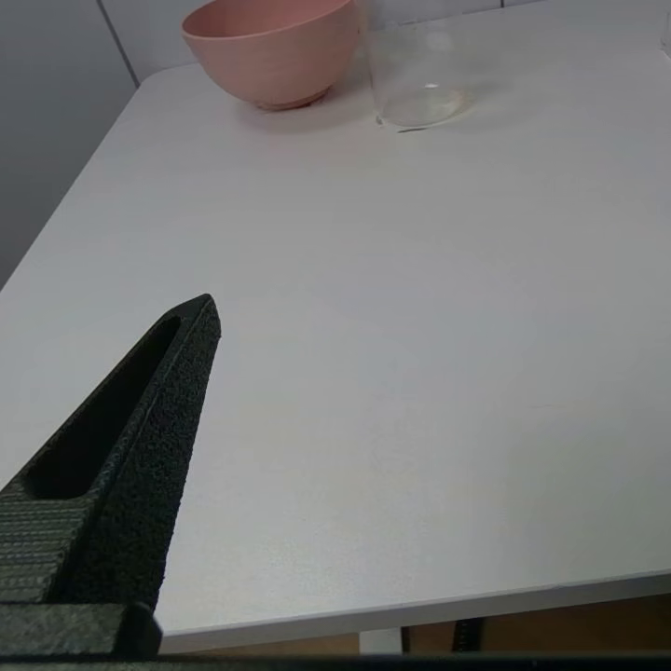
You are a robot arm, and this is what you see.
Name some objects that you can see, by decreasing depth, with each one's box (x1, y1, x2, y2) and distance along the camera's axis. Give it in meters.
- clear drinking glass: [359, 0, 480, 130], 0.494 m
- pink bowl: [183, 0, 359, 110], 0.454 m

